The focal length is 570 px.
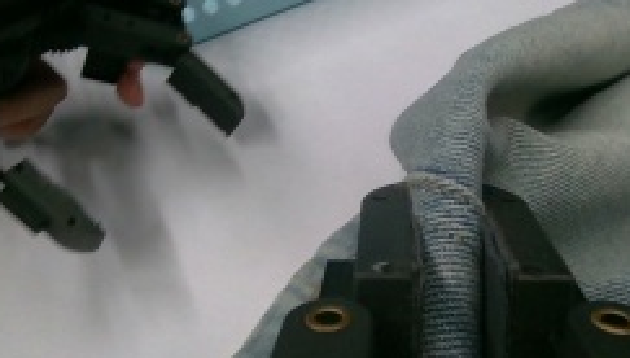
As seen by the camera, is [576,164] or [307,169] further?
[307,169]

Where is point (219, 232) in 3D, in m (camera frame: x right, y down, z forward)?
(-0.043, 0.025, 0.268)

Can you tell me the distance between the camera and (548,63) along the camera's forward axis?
150mm

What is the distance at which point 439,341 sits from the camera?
8.7 centimetres

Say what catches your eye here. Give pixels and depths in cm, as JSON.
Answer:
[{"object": "denim", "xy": [444, 252], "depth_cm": 9.3}]

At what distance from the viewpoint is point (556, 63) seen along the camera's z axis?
0.151 meters

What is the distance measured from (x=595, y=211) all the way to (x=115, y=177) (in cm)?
24.5

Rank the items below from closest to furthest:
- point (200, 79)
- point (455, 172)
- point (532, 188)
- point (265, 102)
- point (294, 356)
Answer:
point (294, 356)
point (455, 172)
point (532, 188)
point (200, 79)
point (265, 102)

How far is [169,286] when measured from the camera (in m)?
0.254

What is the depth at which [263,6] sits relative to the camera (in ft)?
1.223

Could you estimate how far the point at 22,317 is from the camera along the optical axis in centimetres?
25.8

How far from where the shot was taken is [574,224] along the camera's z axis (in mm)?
136

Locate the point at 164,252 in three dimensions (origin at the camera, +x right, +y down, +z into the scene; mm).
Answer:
(-67, 34, 267)

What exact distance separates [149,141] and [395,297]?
0.267 m

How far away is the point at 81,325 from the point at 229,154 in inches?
4.18

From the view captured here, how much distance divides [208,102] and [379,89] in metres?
0.095

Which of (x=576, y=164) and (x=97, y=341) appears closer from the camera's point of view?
(x=576, y=164)

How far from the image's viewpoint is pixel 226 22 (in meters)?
0.370
